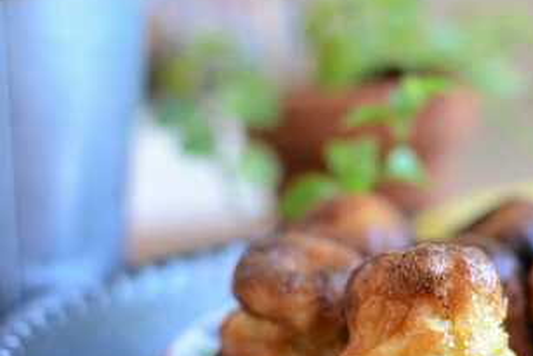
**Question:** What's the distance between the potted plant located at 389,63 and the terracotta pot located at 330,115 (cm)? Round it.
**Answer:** 4 centimeters

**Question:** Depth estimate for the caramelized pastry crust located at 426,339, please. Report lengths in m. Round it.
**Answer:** 0.45 meters

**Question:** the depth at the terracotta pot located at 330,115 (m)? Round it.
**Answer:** 0.68 meters

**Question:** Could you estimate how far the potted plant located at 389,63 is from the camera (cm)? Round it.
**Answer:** 70 centimeters

